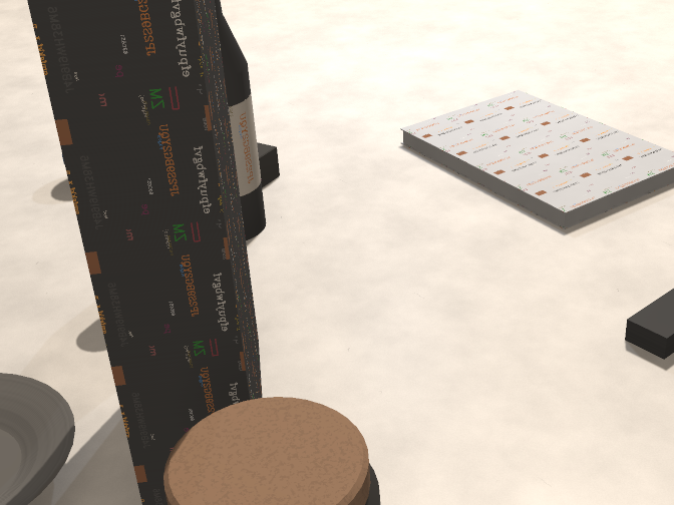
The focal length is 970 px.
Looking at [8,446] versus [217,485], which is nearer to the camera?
[217,485]

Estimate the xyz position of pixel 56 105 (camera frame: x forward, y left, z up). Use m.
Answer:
(0.359, 0.103, 0.054)

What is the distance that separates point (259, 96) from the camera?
3.467 ft

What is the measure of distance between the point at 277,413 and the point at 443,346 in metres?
0.274

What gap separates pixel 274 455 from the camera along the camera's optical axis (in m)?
0.365

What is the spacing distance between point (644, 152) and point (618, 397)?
1.056 feet

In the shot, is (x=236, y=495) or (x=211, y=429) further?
(x=211, y=429)

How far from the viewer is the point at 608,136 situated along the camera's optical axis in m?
0.874

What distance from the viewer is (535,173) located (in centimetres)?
81.9

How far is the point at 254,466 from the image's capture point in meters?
0.361

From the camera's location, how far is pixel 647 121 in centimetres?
93.5

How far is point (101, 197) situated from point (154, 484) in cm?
15.1

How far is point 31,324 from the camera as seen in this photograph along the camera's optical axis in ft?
2.295

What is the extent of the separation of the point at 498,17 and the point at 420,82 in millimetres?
244

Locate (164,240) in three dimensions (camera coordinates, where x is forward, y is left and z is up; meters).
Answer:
(0.392, 0.069, 0.005)

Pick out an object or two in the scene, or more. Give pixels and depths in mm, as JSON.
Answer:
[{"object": "book", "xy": [546, 156], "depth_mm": 846}]

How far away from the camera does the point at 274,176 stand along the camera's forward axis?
87.5cm

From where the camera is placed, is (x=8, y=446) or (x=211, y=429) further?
(x=8, y=446)
